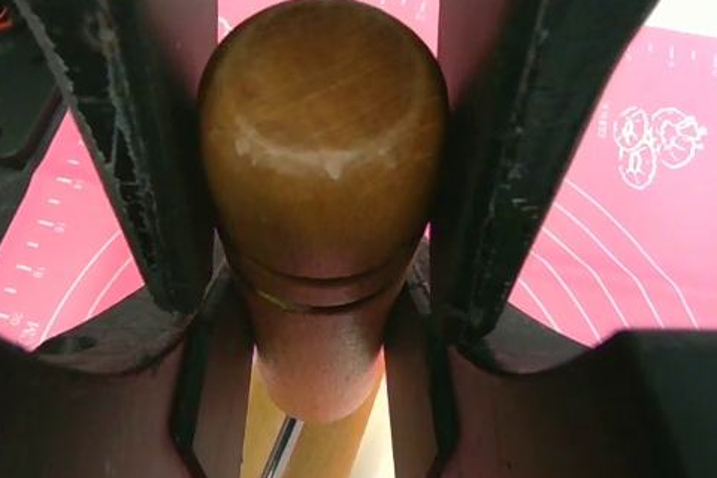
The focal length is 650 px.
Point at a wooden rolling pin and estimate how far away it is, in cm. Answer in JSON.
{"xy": [323, 102], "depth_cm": 6.2}
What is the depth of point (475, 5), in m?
0.062
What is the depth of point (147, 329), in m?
0.078
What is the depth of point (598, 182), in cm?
26.7
